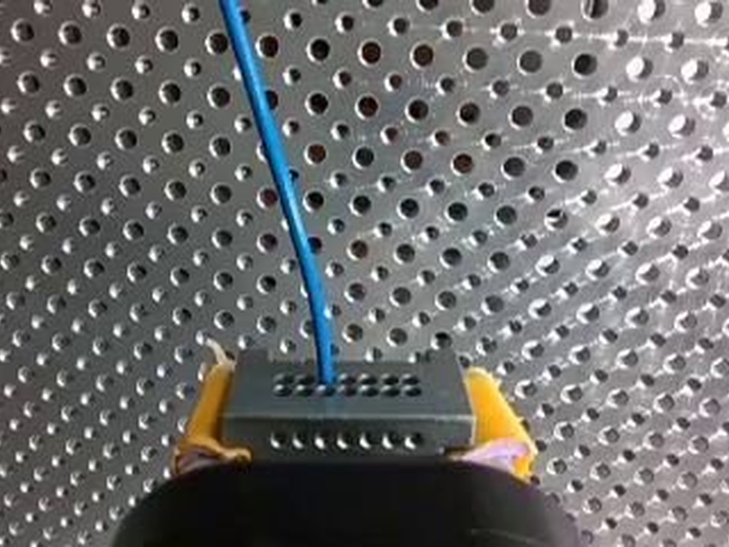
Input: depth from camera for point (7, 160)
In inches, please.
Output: About 11.6 in.
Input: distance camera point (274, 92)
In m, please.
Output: About 0.279 m.
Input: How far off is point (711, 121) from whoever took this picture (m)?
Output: About 0.268 m.
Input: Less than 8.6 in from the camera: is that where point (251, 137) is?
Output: No.
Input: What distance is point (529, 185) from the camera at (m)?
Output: About 0.282 m.
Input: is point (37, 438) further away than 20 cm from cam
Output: Yes.
